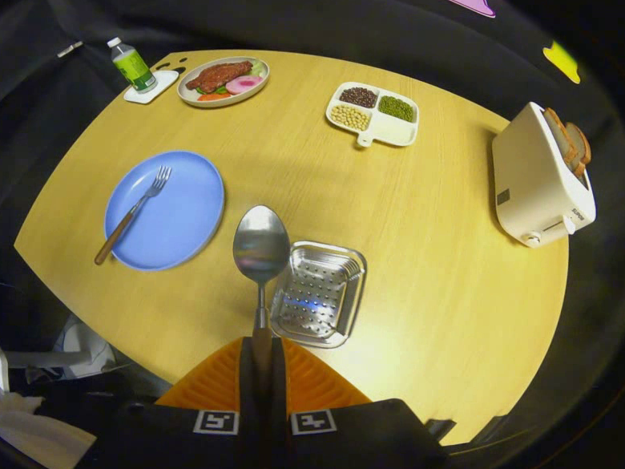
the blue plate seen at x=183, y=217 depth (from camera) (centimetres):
34
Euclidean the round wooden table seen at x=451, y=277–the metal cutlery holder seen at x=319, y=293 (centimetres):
19
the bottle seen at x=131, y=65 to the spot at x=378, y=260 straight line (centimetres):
67
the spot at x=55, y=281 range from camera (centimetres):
30
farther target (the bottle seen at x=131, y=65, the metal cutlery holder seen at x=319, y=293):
bottle
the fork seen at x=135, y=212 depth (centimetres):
33
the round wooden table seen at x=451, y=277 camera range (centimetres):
32
